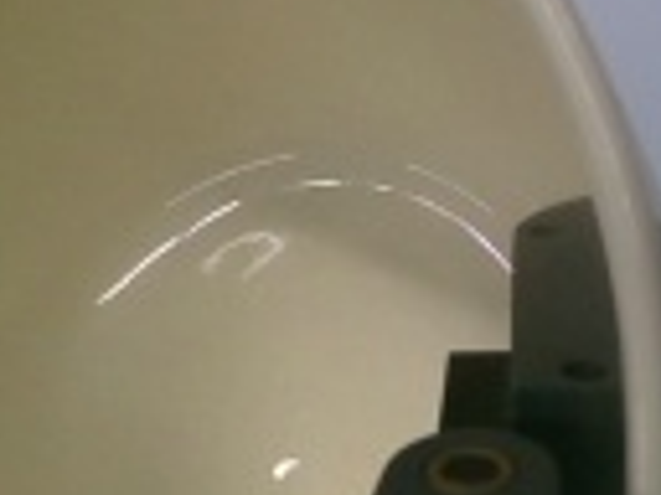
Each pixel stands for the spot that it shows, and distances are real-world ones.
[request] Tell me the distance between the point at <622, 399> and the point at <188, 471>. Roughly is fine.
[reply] Around 4 in
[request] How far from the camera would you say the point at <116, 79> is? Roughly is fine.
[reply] Around 6 in
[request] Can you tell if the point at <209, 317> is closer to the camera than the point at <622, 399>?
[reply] No
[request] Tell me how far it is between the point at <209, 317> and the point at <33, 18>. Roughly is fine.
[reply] Around 2 in
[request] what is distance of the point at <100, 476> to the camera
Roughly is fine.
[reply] Around 6 in
